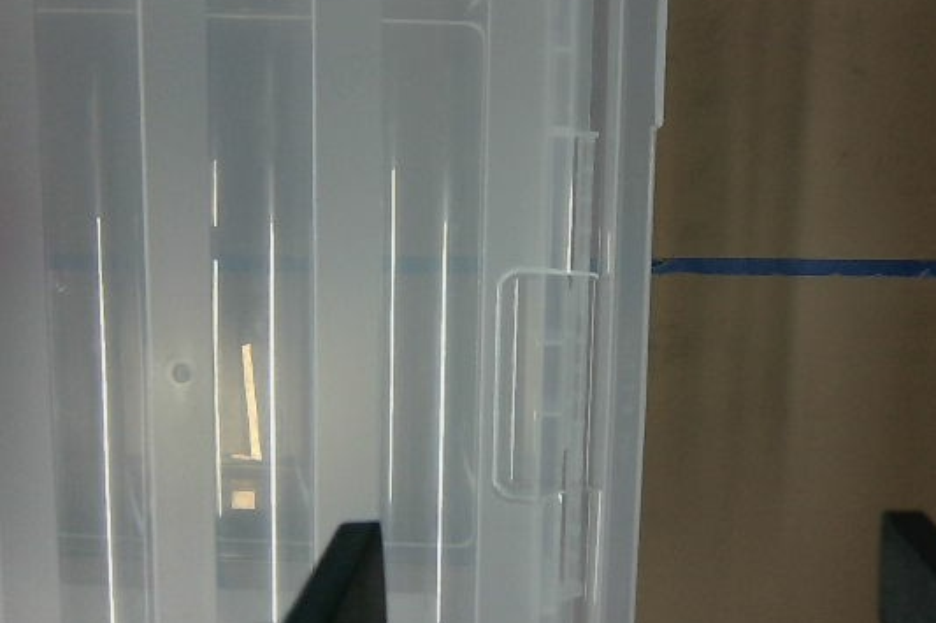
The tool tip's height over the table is 0.32 m.
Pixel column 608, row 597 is 0.16 m above the table.
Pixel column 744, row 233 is 0.00 m above the table.
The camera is 0.47 m above the table.
